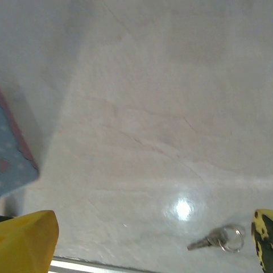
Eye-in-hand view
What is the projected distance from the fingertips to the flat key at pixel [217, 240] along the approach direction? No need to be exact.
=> 7 cm.
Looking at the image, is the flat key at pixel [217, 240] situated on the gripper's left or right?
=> Right.
